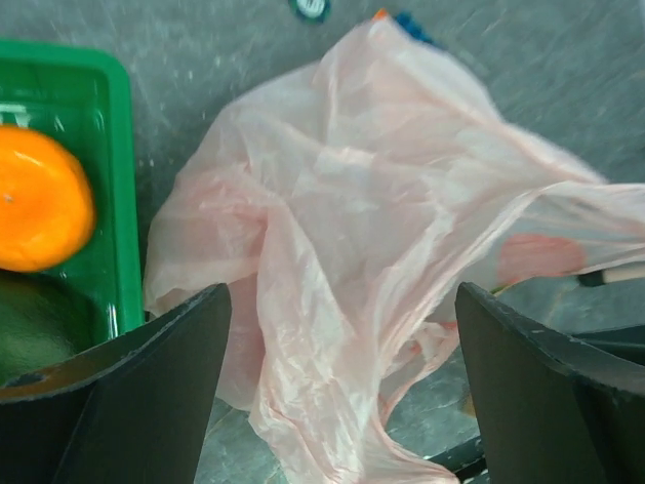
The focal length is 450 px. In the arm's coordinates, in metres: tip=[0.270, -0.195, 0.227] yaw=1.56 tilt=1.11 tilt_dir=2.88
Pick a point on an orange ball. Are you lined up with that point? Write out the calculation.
Orange ball: pixel (4, 191)
Where the gripper would land if lowered vertically: (261, 303)
Gap right in the picture ≈ -0.130 m
Gap up in the picture ≈ 0.060 m
Picture right, in the arm's axes = (cos(yaw), sin(yaw)) = (cos(1.56), sin(1.56)) = (0.011, 1.000)
Picture up, in the arm's axes = (-sin(yaw), cos(yaw)) = (-1.000, 0.011)
Move = gap right × picture right + gap up × picture up = -0.130 × (0.011, 1.000) + 0.060 × (-1.000, 0.011) = (-0.061, -0.129) m
Goal = tip + move = (0.270, -0.195) + (-0.061, -0.129) = (0.209, -0.324) m
Length of the move = √((-0.061)² + (-0.129)²) = 0.143 m
Lined up (within 0.02 m)? 0.143 ≥ 0.02, so no
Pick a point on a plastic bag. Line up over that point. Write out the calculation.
Plastic bag: pixel (364, 187)
Where the gripper would land if lowered vertically: (261, 303)
Gap right in the picture ≈ 0.077 m
Gap up in the picture ≈ 0.081 m
Picture right, in the arm's axes = (cos(yaw), sin(yaw)) = (cos(1.56), sin(1.56)) = (0.011, 1.000)
Picture up, in the arm's axes = (-sin(yaw), cos(yaw)) = (-1.000, 0.011)
Move = gap right × picture right + gap up × picture up = 0.077 × (0.011, 1.000) + 0.081 × (-1.000, 0.011) = (-0.080, 0.078) m
Goal = tip + move = (0.270, -0.195) + (-0.080, 0.078) = (0.190, -0.117) m
Length of the move = √((-0.080)² + 0.078²) = 0.112 m
Already lined up (within 0.02 m)? 0.112 ≥ 0.02, so no
